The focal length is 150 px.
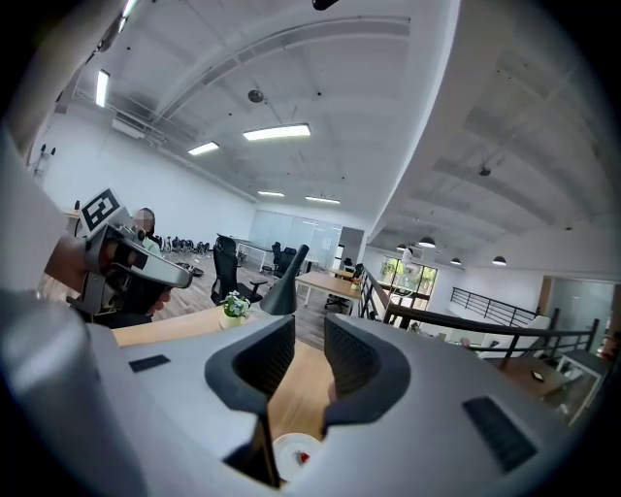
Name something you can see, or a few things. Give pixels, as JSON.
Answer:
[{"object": "plate", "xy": [288, 455]}]

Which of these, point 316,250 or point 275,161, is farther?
point 316,250

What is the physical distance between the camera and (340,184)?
4.83 meters

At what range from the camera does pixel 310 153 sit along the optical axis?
11.580ft

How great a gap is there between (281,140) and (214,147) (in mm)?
1601

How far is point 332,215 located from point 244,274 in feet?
12.63

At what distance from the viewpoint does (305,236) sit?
5.84 m

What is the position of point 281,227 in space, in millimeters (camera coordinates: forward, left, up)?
(5989, 1229, 719)

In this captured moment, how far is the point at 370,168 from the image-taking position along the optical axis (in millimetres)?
3434

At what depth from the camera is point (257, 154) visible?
4.02 meters

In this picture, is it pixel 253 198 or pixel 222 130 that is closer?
pixel 222 130

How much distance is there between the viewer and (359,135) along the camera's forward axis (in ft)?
8.05

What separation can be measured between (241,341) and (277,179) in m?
6.20

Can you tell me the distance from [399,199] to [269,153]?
3.88 meters

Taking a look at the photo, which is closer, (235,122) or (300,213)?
(235,122)

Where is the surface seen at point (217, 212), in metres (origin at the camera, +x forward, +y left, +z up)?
(5.075, 3.660, 1.282)

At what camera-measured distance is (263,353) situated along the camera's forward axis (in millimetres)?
69

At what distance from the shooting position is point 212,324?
62.2 cm
